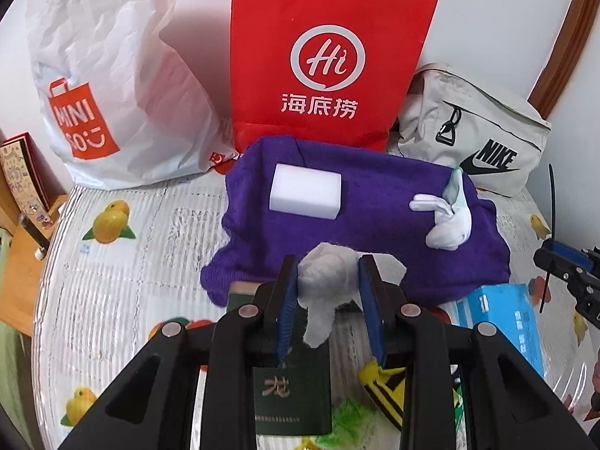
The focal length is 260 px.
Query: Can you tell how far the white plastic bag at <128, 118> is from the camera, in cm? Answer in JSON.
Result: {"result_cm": 18.0}
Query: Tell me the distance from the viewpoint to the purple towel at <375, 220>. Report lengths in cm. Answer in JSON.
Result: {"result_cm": 32.7}
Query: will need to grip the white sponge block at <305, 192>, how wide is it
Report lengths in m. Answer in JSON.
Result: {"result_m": 0.056}
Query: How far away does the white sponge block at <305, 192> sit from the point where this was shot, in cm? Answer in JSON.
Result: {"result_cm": 28.9}
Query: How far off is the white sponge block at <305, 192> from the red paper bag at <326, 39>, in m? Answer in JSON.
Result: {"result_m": 0.175}
